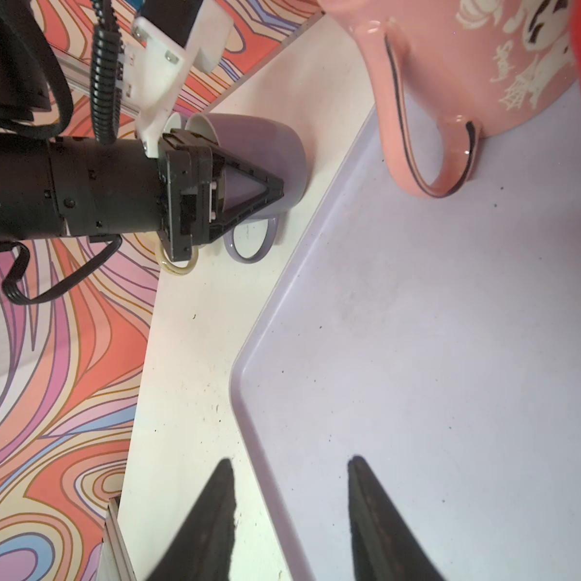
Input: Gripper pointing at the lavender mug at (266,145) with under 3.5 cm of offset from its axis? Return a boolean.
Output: False
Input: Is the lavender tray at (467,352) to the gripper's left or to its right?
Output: Right.
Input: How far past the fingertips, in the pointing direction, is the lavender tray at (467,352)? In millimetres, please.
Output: 80 mm.
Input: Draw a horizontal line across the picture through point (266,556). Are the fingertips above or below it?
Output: Above.
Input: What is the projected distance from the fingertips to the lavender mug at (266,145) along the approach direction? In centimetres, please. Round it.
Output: 23 cm.
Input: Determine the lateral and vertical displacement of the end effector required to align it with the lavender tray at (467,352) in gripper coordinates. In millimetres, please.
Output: Right by 101 mm and down by 21 mm.
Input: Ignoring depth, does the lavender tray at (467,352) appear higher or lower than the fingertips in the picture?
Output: Higher.
